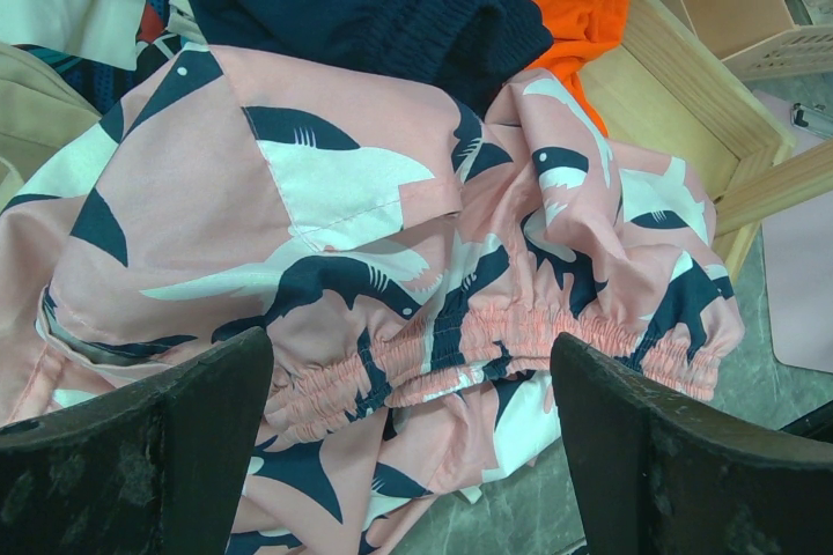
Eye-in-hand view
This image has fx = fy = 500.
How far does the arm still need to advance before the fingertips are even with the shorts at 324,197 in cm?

Around 7.6 centimeters

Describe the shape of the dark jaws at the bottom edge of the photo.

Blocky, with rounded tips

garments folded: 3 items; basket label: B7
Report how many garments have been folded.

3 items

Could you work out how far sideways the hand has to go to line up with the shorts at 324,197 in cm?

3.8 centimeters left

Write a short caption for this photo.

Patterned shorts with an elastic waistband lie in a pile of clothes below a robot gripper's view.

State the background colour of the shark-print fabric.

The background of the shark-print fabric is pale pink.

